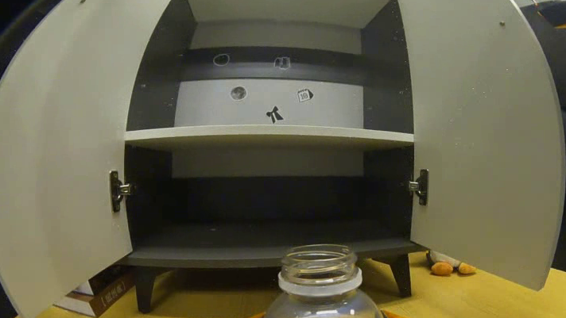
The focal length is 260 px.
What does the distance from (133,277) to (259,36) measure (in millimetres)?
718

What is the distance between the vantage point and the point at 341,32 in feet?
2.117

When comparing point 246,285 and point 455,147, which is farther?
point 246,285

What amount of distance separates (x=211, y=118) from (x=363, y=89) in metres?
0.388

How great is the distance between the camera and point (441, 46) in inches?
11.60

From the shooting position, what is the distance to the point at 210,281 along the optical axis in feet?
1.527

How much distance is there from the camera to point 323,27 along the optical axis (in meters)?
0.639

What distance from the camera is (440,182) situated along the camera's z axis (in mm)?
304

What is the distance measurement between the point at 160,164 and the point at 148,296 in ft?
0.935

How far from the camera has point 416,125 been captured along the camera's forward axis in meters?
0.373

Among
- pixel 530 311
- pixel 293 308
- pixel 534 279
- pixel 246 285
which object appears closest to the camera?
pixel 293 308

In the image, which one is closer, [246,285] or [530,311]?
[530,311]

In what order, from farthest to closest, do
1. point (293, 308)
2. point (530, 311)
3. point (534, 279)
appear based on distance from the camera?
1. point (530, 311)
2. point (534, 279)
3. point (293, 308)

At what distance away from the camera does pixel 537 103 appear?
0.146m

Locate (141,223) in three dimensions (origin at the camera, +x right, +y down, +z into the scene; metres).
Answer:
(-0.249, 0.109, 0.382)

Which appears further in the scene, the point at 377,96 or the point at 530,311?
the point at 377,96

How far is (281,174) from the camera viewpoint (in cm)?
58.9

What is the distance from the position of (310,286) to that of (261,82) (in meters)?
0.599

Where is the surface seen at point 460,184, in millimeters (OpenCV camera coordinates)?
(217, 27, 262)

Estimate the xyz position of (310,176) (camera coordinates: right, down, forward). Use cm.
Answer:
(6.3, 4.6, 59.5)

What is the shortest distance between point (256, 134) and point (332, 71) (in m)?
0.402

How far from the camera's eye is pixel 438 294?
0.344m

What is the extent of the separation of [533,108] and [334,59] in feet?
1.810
